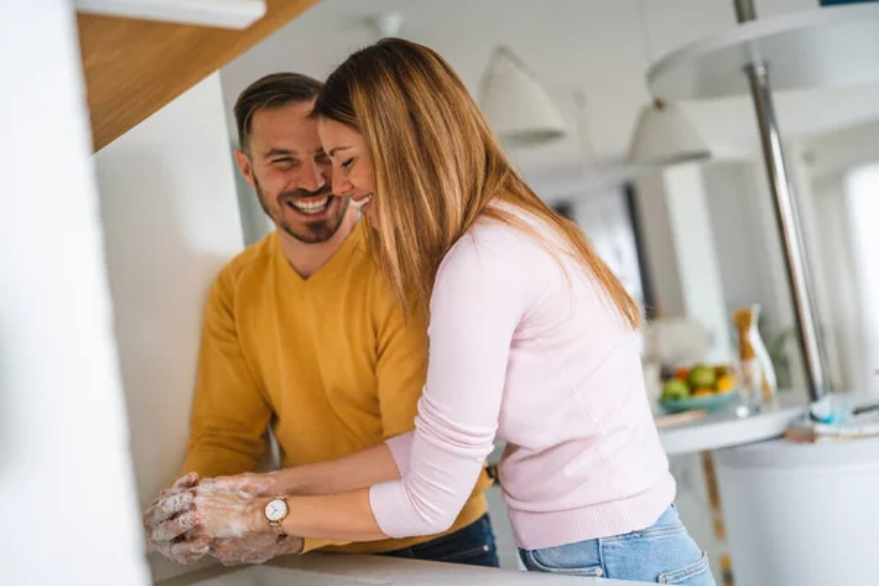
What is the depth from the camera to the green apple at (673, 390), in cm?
282.4
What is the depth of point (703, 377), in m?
2.82
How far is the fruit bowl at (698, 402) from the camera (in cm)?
273.2
